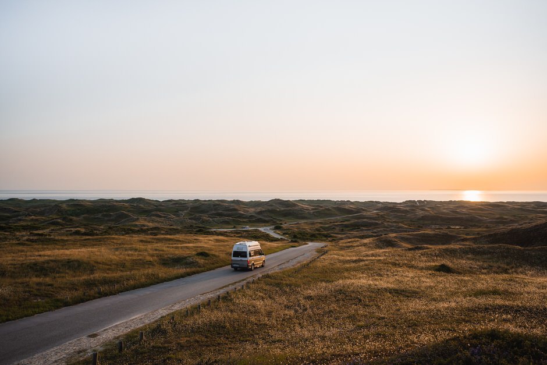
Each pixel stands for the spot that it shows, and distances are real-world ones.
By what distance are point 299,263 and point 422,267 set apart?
50.6 ft

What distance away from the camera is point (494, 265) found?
40.2 metres

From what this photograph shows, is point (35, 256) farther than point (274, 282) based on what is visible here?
Yes

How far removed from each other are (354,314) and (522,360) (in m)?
11.6

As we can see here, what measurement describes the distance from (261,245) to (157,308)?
44.3 metres

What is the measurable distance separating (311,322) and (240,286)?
12.1m

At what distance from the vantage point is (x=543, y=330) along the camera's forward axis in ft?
44.5

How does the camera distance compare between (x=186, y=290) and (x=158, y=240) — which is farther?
(x=158, y=240)

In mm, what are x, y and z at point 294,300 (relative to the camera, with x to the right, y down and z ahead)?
(1559, 8671, 23719)

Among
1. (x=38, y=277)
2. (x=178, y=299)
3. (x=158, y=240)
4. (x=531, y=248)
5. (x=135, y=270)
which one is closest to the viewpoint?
(x=178, y=299)

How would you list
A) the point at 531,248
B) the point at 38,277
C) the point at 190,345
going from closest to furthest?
the point at 190,345 < the point at 38,277 < the point at 531,248

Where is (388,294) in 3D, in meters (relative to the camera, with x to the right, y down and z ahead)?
(9.00, 8.79, 25.30)

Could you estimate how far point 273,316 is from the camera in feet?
65.1

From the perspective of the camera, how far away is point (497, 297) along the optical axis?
23.3 m

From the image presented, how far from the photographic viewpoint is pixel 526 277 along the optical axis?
109ft

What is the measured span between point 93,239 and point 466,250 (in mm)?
61776

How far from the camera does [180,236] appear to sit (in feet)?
223

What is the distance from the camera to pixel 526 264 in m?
39.9

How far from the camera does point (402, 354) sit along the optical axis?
11297mm

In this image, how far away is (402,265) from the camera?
41.3 meters

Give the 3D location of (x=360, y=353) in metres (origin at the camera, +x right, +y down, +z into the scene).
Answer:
(3.44, 6.75, 12.79)

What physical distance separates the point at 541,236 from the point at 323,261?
3623cm

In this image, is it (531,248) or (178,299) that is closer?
(178,299)
